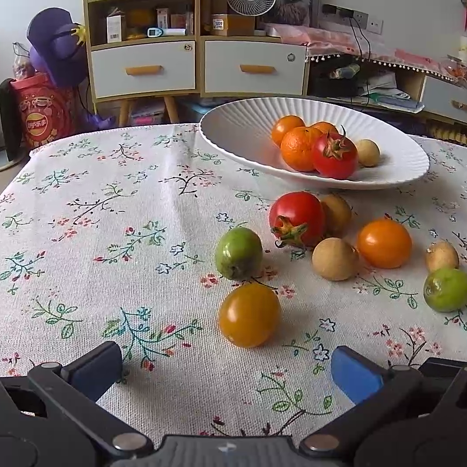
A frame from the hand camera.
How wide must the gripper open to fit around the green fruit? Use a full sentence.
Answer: From the image, the width of the green fruit is estimated at 27 millimeters.
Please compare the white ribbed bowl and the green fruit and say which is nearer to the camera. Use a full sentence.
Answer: The white ribbed bowl and the green fruit differ in depth, and the closer of them is the green fruit.
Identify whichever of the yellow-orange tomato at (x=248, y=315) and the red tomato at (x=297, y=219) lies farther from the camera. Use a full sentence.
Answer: Checking the yellow-orange tomato at (x=248, y=315) against the red tomato at (x=297, y=219), the farther from the camera turns out to be the red tomato.
